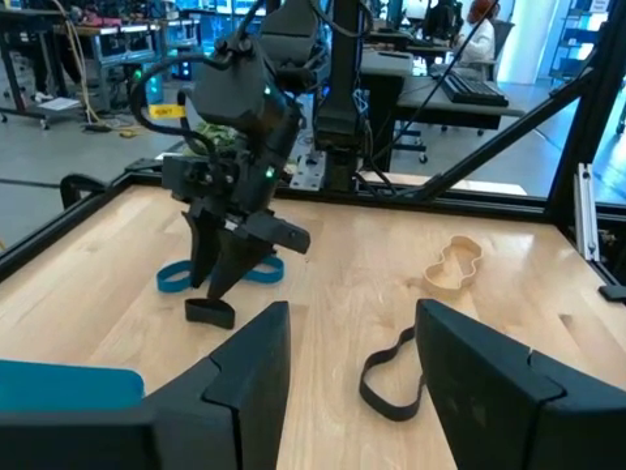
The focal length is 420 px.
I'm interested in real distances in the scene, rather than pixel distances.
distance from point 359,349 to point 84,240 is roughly 15.4 inches
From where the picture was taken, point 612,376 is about 15.4 inches away.
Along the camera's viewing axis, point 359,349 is 15.9 inches out.
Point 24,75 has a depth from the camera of 168.9 inches.
